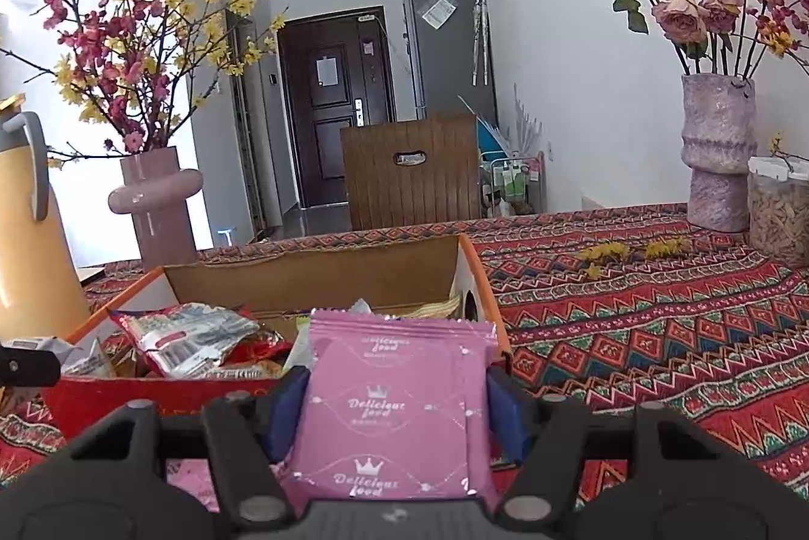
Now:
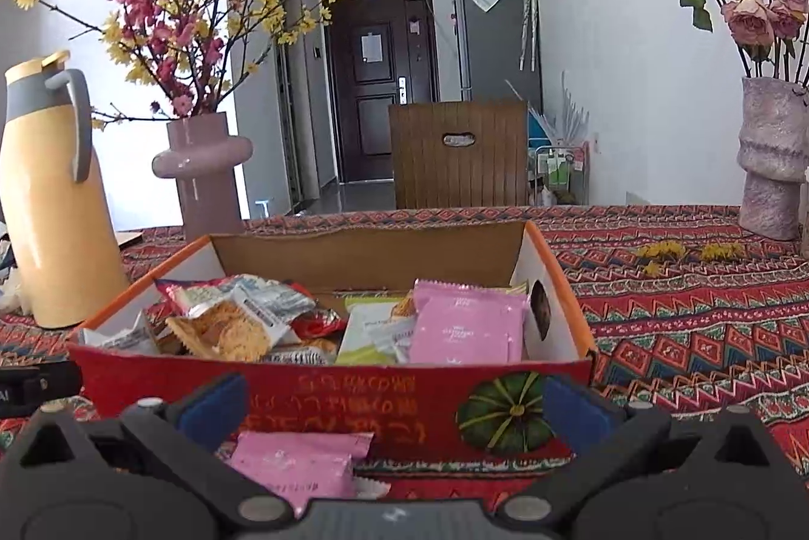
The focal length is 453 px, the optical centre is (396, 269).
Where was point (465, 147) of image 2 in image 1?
[416, 165]
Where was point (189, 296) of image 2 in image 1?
[141, 325]
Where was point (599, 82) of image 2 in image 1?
[550, 91]
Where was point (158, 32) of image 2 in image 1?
[107, 72]
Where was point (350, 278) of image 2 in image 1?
[297, 301]
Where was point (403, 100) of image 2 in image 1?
[360, 122]
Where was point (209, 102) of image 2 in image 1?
[159, 138]
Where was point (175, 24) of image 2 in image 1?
[123, 63]
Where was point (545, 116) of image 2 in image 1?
[498, 129]
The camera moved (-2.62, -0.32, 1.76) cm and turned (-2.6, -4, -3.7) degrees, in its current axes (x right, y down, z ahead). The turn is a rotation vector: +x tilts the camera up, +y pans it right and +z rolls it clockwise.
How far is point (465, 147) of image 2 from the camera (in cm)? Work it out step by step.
Same point in image 1: (416, 165)
Lens distortion: small
With the camera's turn undone = (416, 165) rotated by (2.6, 4, 3.7) degrees = (456, 145)
Parallax in x = 456 - 465 = -9 px, too small to triangulate
Depth ≈ 122.2 cm
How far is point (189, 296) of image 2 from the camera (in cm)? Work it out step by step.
Same point in image 1: (141, 325)
Lens distortion: too large to triangulate
Depth ≈ 30.0 cm
